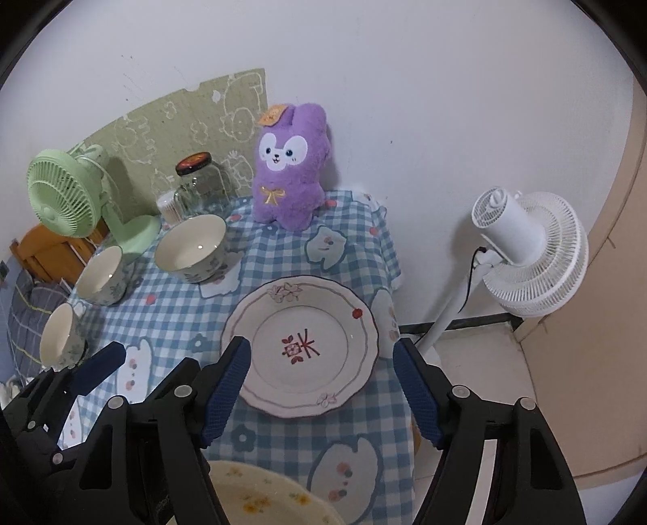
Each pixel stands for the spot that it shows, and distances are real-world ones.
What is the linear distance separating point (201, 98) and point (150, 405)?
49.6 centimetres

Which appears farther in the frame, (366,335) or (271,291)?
(271,291)

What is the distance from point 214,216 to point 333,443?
0.360 metres

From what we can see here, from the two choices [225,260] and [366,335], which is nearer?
[366,335]

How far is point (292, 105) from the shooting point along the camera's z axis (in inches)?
13.76

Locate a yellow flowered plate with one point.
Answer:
[259, 497]

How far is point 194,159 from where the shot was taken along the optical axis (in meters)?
0.378

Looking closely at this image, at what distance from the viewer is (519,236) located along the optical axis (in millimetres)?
345

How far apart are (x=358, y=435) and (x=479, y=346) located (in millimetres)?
1044

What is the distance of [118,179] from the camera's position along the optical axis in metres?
0.430

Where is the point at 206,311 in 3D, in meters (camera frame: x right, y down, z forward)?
(-0.167, 0.050, 0.331)

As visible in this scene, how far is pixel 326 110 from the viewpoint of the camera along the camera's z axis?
1.239 feet

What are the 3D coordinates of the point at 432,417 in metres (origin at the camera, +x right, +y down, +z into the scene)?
(0.038, 0.048, 0.069)

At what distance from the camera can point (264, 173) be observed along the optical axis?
0.377 metres

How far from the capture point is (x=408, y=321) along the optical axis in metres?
0.949

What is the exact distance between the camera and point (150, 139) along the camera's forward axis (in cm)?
37.8

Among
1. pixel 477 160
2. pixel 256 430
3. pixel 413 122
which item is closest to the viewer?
pixel 256 430

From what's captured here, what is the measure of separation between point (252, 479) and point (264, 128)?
48.1 centimetres
